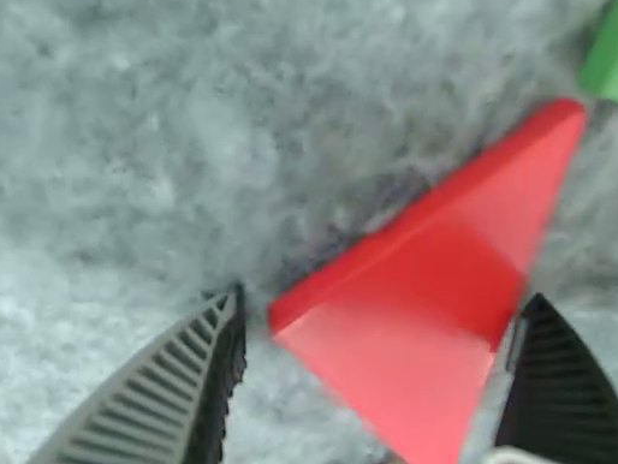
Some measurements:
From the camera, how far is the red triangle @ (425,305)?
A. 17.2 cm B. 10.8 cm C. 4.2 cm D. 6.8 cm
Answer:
B
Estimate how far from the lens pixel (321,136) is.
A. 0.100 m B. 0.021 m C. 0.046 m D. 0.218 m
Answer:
A
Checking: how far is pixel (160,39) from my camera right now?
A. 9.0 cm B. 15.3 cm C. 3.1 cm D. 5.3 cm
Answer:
A
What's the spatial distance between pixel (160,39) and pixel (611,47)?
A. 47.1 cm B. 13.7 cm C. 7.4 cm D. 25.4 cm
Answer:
C
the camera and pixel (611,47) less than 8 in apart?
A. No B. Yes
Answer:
B
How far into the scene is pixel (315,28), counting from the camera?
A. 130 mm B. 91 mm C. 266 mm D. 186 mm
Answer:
B
